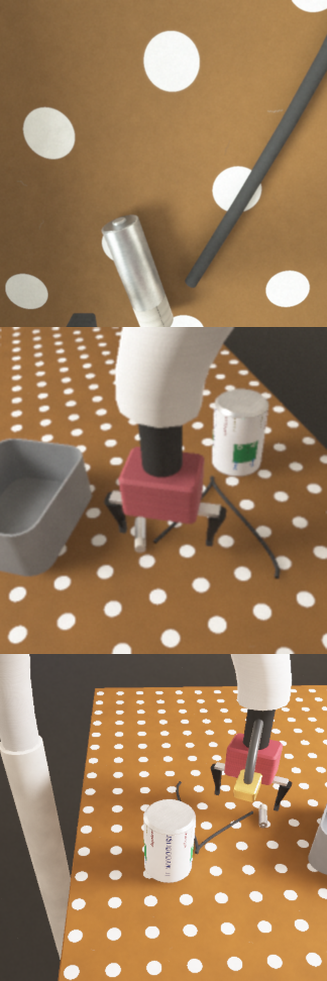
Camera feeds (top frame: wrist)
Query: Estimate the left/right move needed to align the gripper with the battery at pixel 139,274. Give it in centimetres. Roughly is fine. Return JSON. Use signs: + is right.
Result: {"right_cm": -3}
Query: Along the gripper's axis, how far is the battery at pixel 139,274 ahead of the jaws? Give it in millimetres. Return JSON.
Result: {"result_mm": 7}
